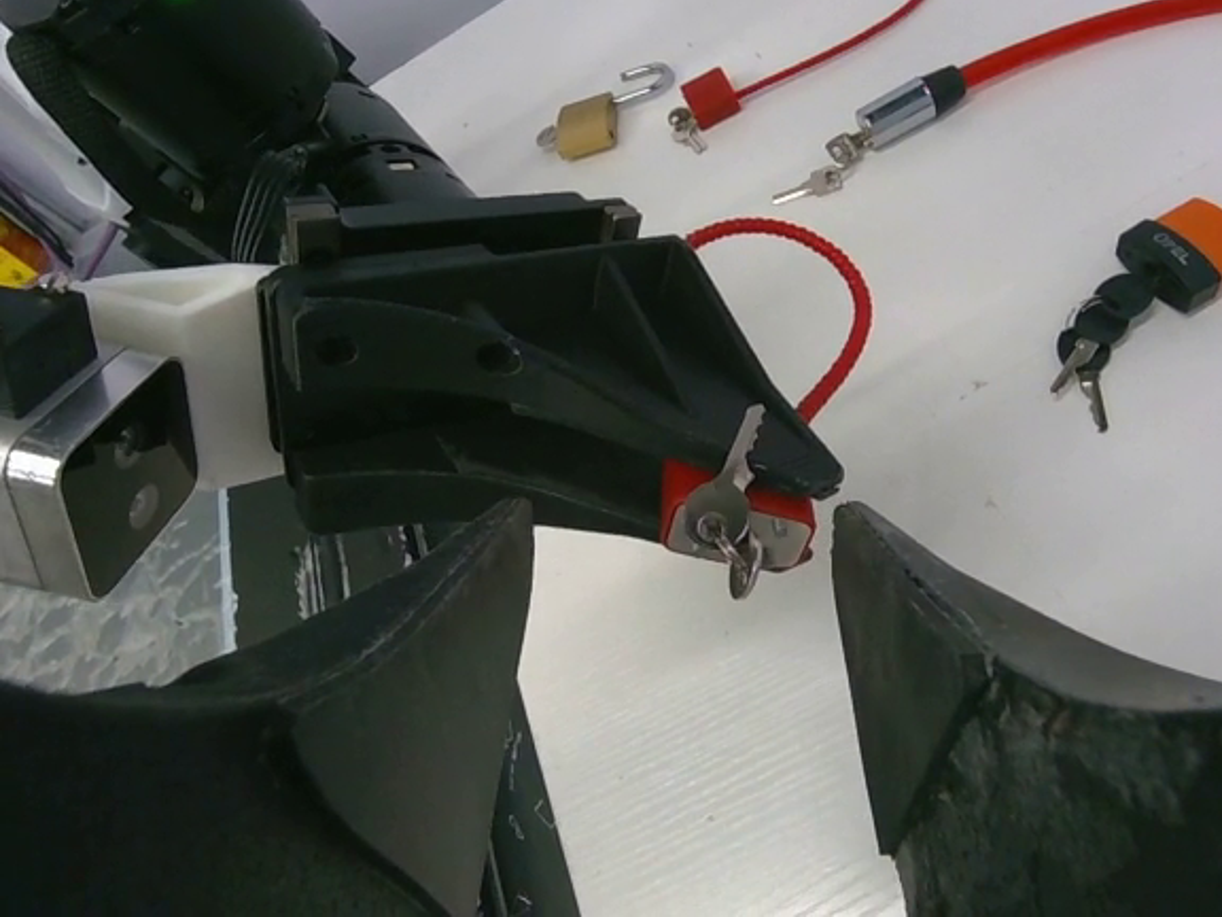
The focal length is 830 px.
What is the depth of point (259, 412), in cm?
19.3
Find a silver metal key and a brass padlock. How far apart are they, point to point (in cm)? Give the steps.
Silver metal key: at (1087, 349), depth ~ 37.3 cm
Brass padlock: at (582, 132), depth ~ 57.1 cm
Gap in the image plane ~ 30.1 cm
Depth gap = 57.1 - 37.3 = 19.8 cm
Distance = sqrt(gap in the image plane**2 + depth gap**2) = sqrt(30.1**2 + 19.8**2) = 36.0 cm
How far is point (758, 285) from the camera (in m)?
0.47
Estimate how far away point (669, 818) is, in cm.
35.1
